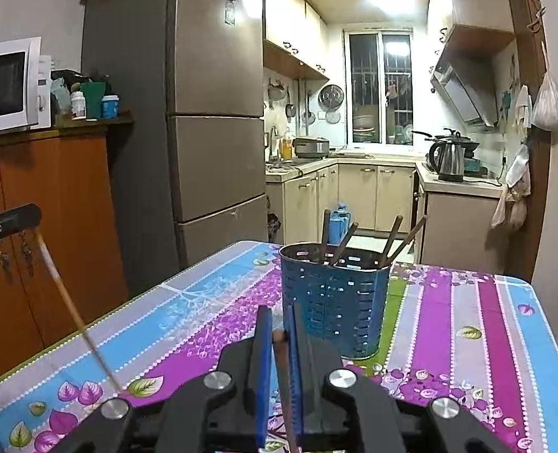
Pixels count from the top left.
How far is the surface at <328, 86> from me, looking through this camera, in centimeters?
approx. 340.9 cm
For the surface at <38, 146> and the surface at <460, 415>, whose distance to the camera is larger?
the surface at <38, 146>
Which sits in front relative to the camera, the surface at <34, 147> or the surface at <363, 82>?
the surface at <34, 147>
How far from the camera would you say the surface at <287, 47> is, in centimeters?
approx. 217.6 cm
